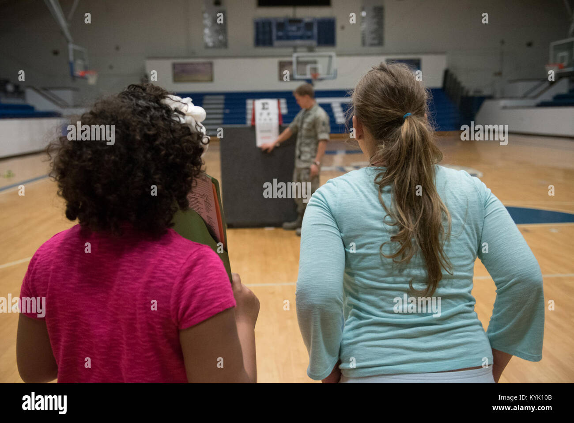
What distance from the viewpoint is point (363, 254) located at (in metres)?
1.03

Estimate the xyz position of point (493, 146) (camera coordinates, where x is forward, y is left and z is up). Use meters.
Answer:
(13.50, -5.77, 1.82)

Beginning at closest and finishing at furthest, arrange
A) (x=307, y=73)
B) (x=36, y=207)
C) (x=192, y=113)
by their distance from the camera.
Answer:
(x=192, y=113), (x=36, y=207), (x=307, y=73)

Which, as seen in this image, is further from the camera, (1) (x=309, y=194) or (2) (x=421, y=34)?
(2) (x=421, y=34)

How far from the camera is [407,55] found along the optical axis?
1658 cm

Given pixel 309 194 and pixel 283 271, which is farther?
pixel 309 194

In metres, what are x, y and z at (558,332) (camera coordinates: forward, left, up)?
(2.61, -1.47, -0.65)

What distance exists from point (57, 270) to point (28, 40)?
18.1m

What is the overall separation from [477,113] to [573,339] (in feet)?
52.9

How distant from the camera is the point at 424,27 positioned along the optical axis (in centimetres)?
1678

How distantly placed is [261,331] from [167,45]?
1562cm

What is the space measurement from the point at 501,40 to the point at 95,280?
1896cm

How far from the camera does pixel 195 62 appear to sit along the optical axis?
16344 mm

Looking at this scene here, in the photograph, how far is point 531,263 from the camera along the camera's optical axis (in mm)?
1065

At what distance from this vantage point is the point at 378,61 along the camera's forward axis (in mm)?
16094

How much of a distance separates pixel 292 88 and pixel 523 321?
16429mm

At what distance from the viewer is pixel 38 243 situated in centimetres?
448

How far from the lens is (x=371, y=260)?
1.03 metres

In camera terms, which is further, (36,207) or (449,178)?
(36,207)

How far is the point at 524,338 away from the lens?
1118mm

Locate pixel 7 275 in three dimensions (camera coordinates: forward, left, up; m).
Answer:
(3.62, 2.09, -0.48)

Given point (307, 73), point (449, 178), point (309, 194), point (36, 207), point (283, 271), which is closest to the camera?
point (449, 178)
